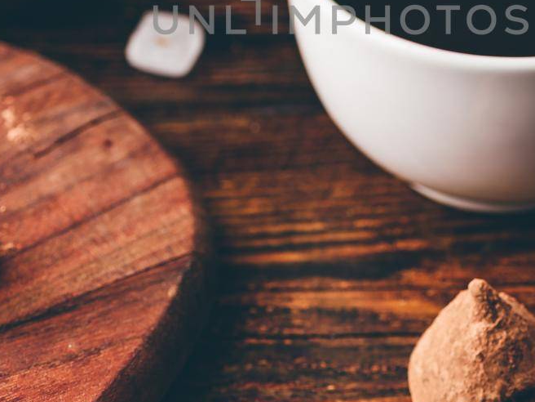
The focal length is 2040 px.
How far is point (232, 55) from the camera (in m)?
0.454
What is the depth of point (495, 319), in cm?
36.4
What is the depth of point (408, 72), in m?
0.370
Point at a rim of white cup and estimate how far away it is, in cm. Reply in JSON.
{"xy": [484, 58], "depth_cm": 36.5}
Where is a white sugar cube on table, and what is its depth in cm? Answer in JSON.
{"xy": [165, 45], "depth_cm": 45.3}
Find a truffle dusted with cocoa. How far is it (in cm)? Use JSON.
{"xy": [483, 365], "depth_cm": 36.3}
